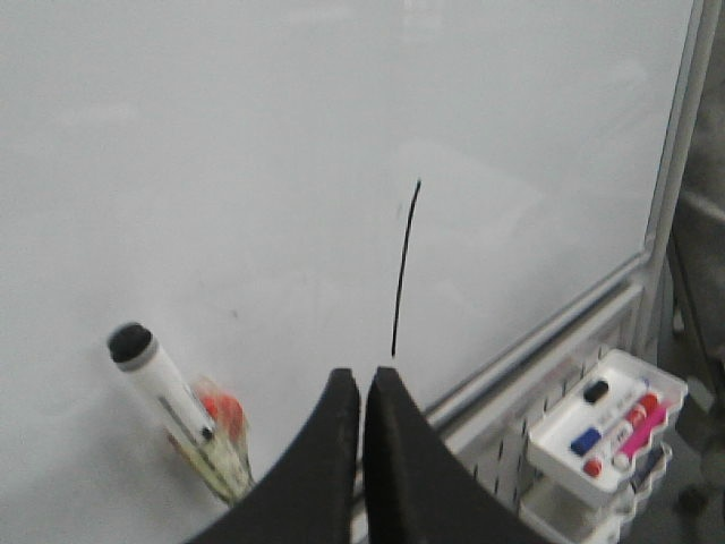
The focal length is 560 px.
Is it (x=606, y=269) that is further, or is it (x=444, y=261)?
(x=606, y=269)

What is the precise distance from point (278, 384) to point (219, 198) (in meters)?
0.103

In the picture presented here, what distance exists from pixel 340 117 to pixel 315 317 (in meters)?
0.100

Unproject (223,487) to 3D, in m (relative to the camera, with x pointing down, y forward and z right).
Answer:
(0.100, 0.236, -0.058)

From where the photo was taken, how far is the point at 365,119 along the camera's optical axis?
0.890ft

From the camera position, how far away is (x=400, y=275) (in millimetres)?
323

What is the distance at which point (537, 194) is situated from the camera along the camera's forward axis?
1.360ft

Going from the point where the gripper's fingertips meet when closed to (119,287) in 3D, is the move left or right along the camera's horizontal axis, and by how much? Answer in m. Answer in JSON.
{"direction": "left", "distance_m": 0.090}

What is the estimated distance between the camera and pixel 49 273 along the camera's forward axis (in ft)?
0.621

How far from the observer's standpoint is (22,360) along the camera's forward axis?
0.190 meters

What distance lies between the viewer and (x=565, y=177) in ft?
1.445

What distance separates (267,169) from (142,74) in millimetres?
63

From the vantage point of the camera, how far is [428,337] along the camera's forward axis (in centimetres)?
36.3

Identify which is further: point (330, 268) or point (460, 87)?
point (460, 87)

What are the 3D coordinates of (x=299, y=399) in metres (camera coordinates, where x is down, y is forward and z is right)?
(0.078, 0.291, -0.033)

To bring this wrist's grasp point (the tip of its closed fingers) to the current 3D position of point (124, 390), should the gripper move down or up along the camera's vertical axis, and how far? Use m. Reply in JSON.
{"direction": "down", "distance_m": 0.022}

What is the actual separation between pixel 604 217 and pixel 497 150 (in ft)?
0.690

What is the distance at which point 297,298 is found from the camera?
0.888ft

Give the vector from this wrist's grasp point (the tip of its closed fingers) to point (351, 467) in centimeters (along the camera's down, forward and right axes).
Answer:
(-0.3, -3.8, -0.1)

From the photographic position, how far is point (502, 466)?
0.525 meters

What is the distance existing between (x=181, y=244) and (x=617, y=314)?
534 mm

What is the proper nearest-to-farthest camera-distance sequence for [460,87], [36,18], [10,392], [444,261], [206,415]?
[36,18] < [10,392] < [206,415] < [460,87] < [444,261]

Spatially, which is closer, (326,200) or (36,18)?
(36,18)

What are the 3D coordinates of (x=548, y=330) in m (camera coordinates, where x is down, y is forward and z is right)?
(0.070, 0.488, 0.161)

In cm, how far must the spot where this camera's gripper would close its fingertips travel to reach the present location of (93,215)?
12.9

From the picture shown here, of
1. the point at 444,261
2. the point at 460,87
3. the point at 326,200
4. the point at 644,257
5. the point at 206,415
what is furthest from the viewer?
the point at 644,257

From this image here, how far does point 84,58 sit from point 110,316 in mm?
90
